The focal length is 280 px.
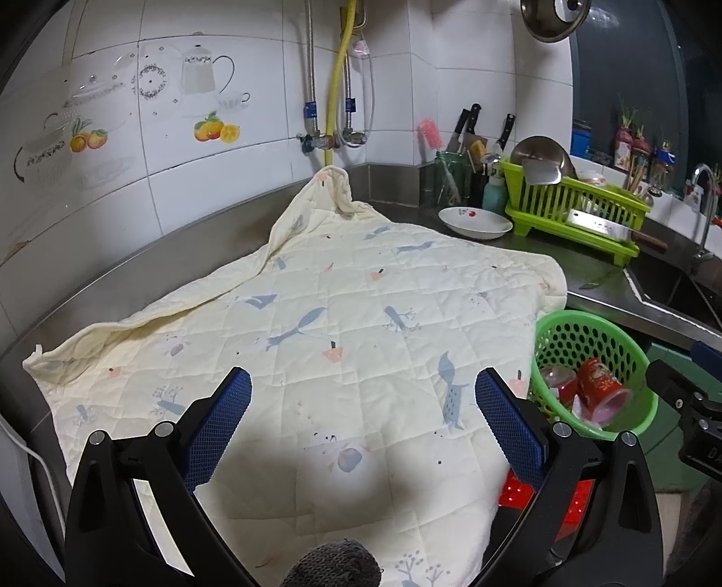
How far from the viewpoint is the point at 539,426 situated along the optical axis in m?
0.065

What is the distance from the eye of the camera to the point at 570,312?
398 mm

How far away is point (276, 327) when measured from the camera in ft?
1.137

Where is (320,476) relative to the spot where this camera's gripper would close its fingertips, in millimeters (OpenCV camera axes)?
(-35, 114, 58)

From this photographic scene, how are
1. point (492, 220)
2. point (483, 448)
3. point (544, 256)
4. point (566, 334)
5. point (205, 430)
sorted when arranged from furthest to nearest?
point (492, 220), point (544, 256), point (566, 334), point (483, 448), point (205, 430)

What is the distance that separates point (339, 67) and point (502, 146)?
0.572 meters

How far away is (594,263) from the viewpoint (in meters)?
0.491

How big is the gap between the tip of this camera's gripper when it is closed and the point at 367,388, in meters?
0.149

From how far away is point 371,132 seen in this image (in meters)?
0.743

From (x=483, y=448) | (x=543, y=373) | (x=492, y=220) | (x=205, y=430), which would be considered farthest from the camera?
(x=492, y=220)

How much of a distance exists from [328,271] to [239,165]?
275 millimetres

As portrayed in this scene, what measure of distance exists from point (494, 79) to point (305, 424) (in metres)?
1.027

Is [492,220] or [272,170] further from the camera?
[492,220]

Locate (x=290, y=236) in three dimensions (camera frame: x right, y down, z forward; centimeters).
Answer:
(-14.7, -11.3, 54.7)

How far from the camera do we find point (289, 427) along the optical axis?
0.746 ft

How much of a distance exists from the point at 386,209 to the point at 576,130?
28.14 inches

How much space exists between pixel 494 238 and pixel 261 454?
0.595 meters

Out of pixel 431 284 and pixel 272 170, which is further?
pixel 272 170

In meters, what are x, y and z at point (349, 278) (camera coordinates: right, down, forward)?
(-0.022, -0.021, 0.441)

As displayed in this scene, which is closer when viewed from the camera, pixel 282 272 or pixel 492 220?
pixel 282 272

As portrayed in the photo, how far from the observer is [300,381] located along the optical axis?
274 millimetres

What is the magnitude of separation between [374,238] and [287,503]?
49.1cm

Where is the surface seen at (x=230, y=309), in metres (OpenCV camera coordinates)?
(-0.197, 0.025, 0.382)

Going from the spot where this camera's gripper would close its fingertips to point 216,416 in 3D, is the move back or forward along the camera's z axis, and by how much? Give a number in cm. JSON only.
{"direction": "back", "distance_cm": 6.0}

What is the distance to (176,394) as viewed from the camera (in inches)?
9.72

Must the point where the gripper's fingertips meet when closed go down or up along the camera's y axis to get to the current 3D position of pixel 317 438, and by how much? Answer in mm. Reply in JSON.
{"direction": "down", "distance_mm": 94}

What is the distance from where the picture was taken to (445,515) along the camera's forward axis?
155mm
